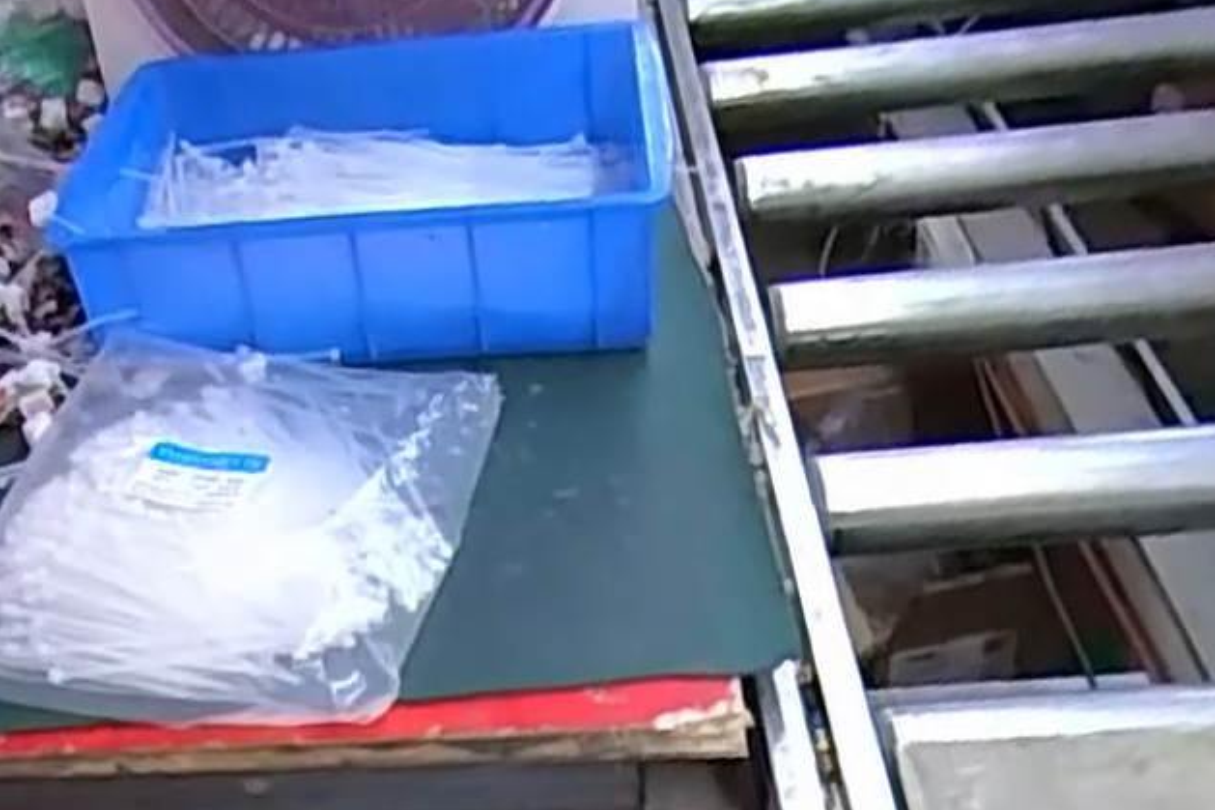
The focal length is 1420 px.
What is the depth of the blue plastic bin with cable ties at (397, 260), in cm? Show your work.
Edge pixels: (51, 226), (670, 183)
Physical size ≈ 32.5 cm
Apparent size = √((670 − 51)² + (226 − 183)²) = 620 px
Distance from the camera = focal length × physical size / apparent size = 1420 × 32.5 / 620 = 74.4 cm
